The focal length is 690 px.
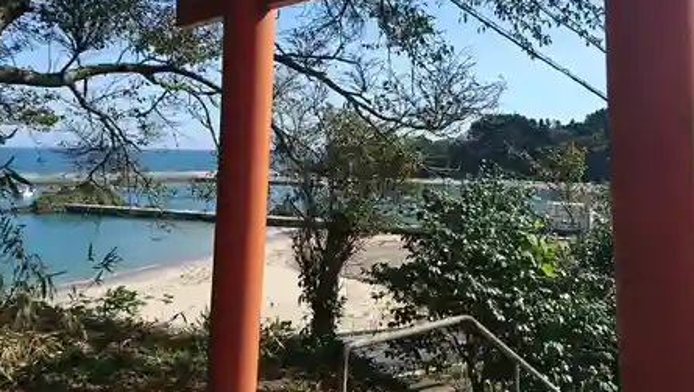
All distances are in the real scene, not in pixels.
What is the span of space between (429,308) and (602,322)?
1395 mm

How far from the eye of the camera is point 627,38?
1473mm

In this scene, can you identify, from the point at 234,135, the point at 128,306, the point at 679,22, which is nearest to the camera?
the point at 679,22

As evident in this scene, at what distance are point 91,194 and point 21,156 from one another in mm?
1101

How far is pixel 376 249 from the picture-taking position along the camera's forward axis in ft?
26.1

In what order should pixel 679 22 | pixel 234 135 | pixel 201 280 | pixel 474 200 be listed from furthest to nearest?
1. pixel 201 280
2. pixel 474 200
3. pixel 234 135
4. pixel 679 22

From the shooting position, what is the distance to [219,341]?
2.87 metres

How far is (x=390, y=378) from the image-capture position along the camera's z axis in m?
5.04

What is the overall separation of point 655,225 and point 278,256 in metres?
10.3

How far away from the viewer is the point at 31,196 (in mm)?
5201

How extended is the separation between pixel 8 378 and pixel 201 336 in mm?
1724

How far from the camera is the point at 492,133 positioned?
6436 mm

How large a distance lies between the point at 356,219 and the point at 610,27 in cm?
515

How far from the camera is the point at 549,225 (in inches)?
268

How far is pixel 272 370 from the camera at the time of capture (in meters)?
5.00

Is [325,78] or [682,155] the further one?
[325,78]

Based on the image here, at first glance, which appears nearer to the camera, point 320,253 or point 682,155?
point 682,155

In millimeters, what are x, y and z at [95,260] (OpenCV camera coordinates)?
(-1945, 490, 5497)

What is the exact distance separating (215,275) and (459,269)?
8.47ft

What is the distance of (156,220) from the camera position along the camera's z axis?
6.03 m

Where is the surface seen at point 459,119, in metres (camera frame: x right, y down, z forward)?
(0.98, -0.67, 5.95)

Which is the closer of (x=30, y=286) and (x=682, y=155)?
(x=682, y=155)

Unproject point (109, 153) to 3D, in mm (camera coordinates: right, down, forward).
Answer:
(-1993, -360, 5906)
